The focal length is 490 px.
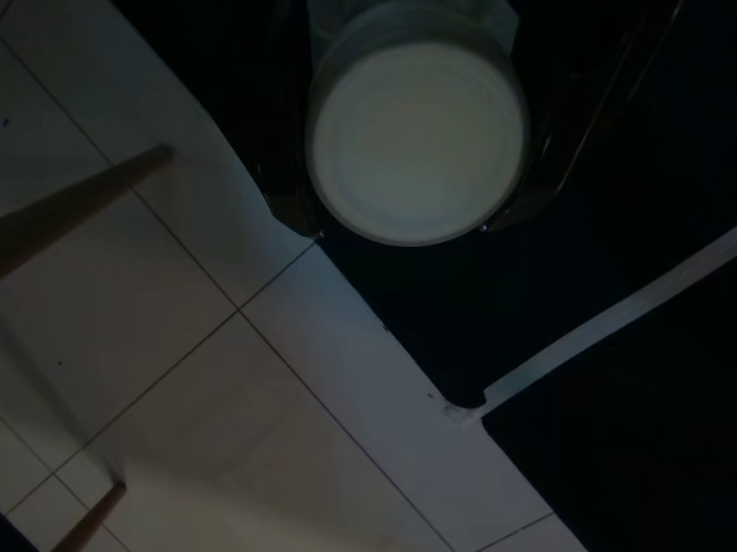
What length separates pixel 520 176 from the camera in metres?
0.08

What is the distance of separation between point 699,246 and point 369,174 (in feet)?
2.52

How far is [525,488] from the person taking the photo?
0.84 m

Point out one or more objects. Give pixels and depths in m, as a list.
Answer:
- white round container [416, 142]: 0.072 m

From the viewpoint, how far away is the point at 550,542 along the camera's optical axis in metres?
0.86

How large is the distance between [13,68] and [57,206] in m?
0.48

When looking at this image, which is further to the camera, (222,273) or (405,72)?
(222,273)

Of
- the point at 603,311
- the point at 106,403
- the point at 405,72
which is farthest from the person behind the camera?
the point at 106,403

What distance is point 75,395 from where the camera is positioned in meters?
0.99

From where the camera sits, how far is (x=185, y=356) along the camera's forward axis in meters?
0.91

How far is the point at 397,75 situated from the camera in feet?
0.22

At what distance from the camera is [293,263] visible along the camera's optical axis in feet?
2.70

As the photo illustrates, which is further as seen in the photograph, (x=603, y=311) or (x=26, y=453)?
(x=26, y=453)

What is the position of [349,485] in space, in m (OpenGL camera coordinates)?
(-0.036, -0.392, -0.912)

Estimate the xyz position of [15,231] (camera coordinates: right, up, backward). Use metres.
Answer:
(-0.359, 0.045, -0.490)

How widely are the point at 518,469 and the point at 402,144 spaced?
0.88m

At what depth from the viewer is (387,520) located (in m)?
0.92

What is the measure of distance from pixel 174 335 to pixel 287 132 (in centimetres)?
91.0
